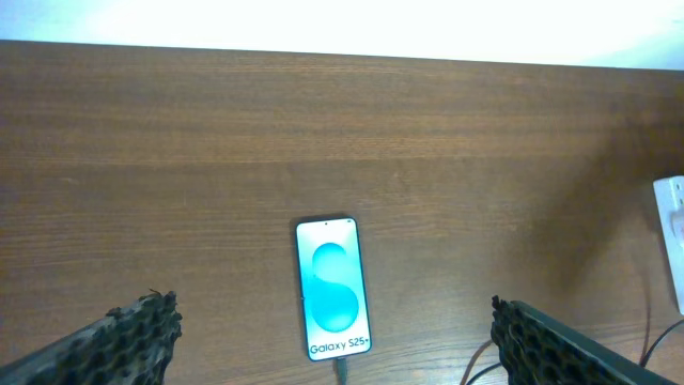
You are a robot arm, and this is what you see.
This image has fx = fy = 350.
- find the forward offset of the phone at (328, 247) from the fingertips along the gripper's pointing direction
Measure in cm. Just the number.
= 27.2
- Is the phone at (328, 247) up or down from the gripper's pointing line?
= down
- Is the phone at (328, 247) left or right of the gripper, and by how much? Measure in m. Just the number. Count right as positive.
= -0.017
